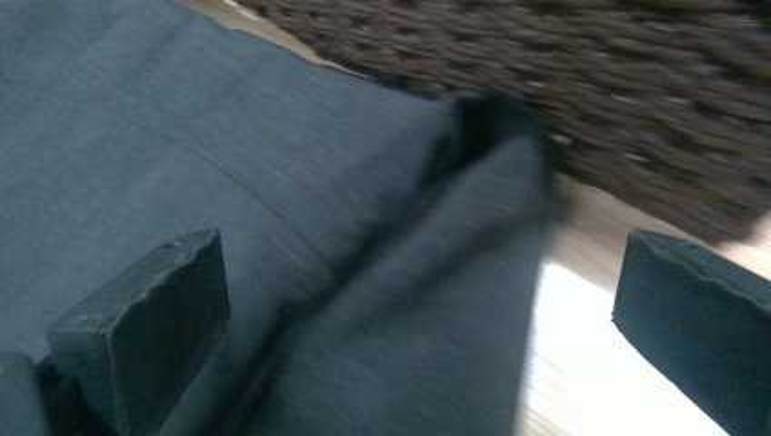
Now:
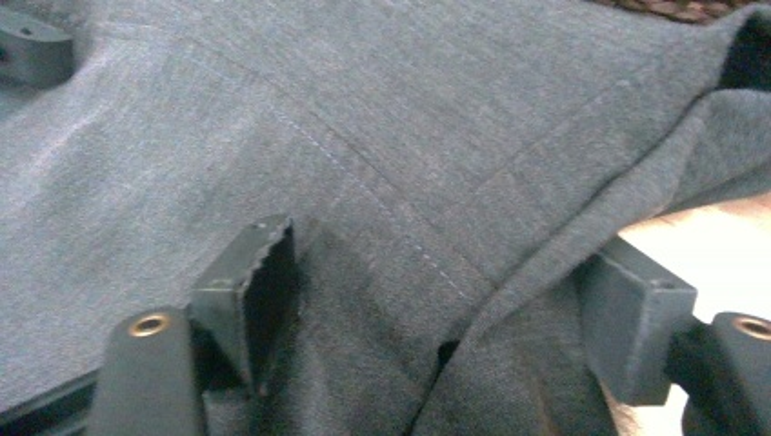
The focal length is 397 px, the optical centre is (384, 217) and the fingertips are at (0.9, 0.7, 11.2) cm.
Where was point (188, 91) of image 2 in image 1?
[115, 154]
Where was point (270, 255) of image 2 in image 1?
[166, 281]
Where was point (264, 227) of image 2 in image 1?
[178, 247]
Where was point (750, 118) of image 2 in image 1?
[508, 167]
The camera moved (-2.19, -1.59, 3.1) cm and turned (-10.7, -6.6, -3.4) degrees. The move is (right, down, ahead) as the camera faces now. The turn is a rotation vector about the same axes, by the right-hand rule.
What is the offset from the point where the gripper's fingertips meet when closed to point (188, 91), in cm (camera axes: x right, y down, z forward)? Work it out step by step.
In image 1: (115, 154)
Lens distortion: small, but the shift is too small to rely on once the turn is undone
Depth by eye ~ 14.1 cm
Right of the camera = (x - centre x) * depth / focal length = (188 - 384) * 14.1 / 397 = -7.0 cm
Down from the camera = (y - centre y) * depth / focal length = (91 - 217) * 14.1 / 397 = -4.5 cm
Offset = (right, down, depth) - fingertips = (-7.0, -4.5, 14.1) - (0.9, 0.7, 11.2) = (-7.9, -5.2, 2.9) cm
Between the fingers? no
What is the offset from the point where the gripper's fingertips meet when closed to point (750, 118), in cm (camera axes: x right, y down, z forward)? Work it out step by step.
In image 1: (508, 167)
Lens distortion: small
Corrected for the turn = (508, 167) rotated by (10.7, 6.6, 3.4) degrees = (572, 94)
Parallax in x = 572 - 750 = -178 px
Pixels from centre = 572 - 384 = 188 px
Depth = (focal length * move right - pixels from centre * move ahead) / parallax = (397 * (-2.19) - 188 * 3.1) / (-178) = (-869.43 - 582.8) / (-178) = -1452.23 / (-178) = 8.2 cm
Right of the camera = (x - centre x) * depth / focal length = (750 - 384) * 8.2 / 397 = 7.6 cm
Down from the camera = (y - centre y) * depth / focal length = (118 - 217) * 8.2 / 397 = -2.0 cm
Offset = (right, down, depth) - fingertips = (7.6, -2.0, 8.2) - (0.9, 0.7, 11.2) = (6.7, -2.7, -3.0) cm
Between the fingers? no
